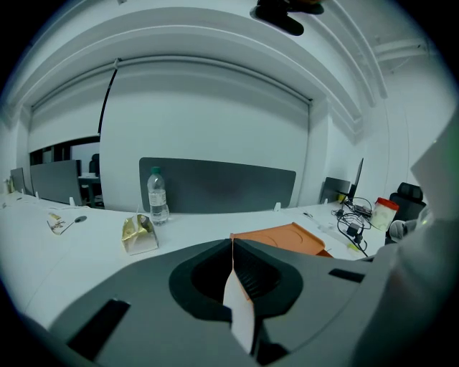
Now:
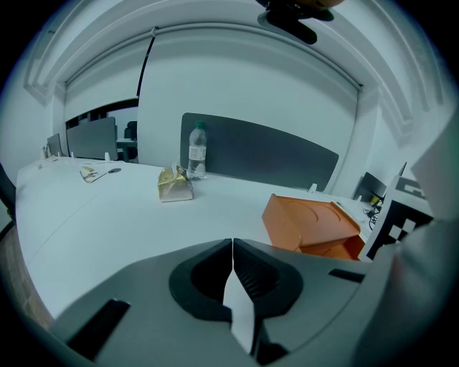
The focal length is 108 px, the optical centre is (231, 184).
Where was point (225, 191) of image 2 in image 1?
[190, 231]
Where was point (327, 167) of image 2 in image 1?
[287, 184]
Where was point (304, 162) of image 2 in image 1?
[264, 186]
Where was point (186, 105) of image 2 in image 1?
[145, 142]
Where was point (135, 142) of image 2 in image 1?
[99, 179]
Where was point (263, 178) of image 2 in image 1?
[228, 209]
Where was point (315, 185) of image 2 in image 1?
[278, 203]
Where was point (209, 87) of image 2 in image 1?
[166, 123]
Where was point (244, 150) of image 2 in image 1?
[204, 186]
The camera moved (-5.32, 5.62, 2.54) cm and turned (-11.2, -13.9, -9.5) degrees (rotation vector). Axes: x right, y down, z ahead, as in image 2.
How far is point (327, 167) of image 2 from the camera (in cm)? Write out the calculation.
Match in image 1: (287, 184)
Lens distortion: too large to triangulate
Depth ≈ 48.9 cm
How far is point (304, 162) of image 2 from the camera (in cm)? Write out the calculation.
Match in image 1: (264, 186)
Lens distortion: too large to triangulate
Depth ≈ 47.8 cm
